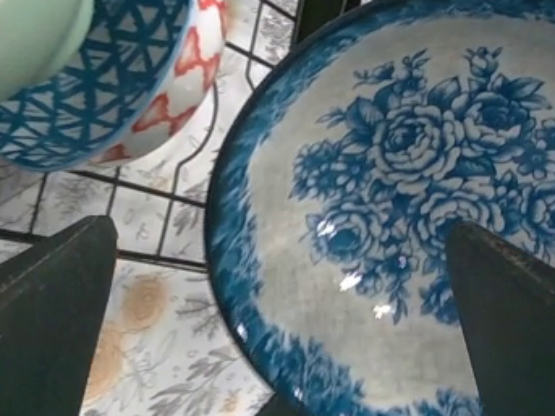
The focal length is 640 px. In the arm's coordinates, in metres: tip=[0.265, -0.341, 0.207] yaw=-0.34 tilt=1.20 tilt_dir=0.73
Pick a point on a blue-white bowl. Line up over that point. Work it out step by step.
Blue-white bowl: pixel (521, 109)
Where the gripper would land: (241, 231)
Offset right in the picture ≈ 0.041 m
Offset up in the picture ≈ 0.030 m
Picture right, in the arm's axes = (cos(yaw), sin(yaw)) = (cos(-0.34), sin(-0.34)) = (0.943, -0.333)
Picture up, in the arm's axes = (-sin(yaw), cos(yaw)) = (0.333, 0.943)
Move = offset right · picture right + offset up · picture up = 0.041 · (0.943, -0.333) + 0.030 · (0.333, 0.943) = (0.049, 0.015) m
Goal = tip + move = (0.265, -0.341) + (0.049, 0.015) = (0.314, -0.326) m
Length of the move = √(0.049² + 0.015²) = 0.051 m
Lined up before moving (within 0.02 m)? 0.051 ≥ 0.02, so no
